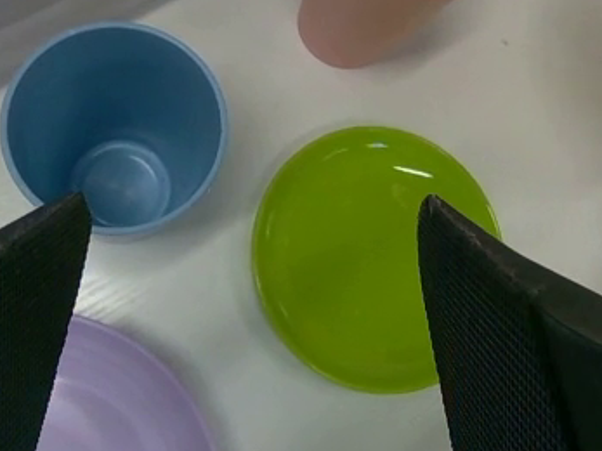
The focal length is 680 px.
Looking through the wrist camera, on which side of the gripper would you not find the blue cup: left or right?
Right
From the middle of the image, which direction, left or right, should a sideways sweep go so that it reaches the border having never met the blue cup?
Right
